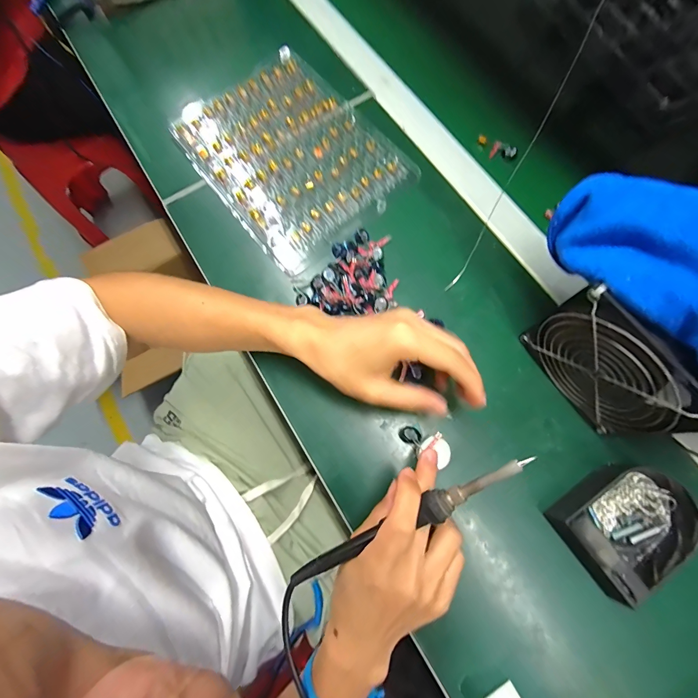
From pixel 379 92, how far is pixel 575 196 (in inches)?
12.24

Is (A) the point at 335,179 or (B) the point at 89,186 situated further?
(B) the point at 89,186

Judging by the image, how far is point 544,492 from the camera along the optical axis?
12.15 inches

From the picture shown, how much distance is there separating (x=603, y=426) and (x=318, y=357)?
0.867 ft

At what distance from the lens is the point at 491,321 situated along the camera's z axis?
0.35 m

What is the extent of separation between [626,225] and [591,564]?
0.26 m

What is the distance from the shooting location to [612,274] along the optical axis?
228 millimetres

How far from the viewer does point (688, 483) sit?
316 mm

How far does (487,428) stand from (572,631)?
0.17m

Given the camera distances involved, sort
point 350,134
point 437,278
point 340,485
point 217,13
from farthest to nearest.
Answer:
point 217,13
point 350,134
point 437,278
point 340,485

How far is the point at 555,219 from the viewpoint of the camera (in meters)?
0.28

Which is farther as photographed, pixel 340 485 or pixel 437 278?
pixel 437 278

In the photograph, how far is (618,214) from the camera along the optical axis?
23.0cm

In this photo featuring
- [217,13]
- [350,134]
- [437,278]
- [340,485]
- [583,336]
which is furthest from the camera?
[217,13]

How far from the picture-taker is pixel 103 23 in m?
0.49

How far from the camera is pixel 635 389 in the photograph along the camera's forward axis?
0.25 m

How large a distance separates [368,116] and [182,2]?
35.5 centimetres

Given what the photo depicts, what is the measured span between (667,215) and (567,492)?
0.762 feet

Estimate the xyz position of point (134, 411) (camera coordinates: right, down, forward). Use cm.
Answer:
(-54.1, 15.7, 86.3)

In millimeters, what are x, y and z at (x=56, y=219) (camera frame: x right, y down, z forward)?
(-902, -400, 1053)

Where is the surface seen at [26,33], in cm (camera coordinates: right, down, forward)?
(-62.2, -60.8, 65.8)

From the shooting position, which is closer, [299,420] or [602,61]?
[299,420]

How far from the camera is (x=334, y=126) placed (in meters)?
0.42
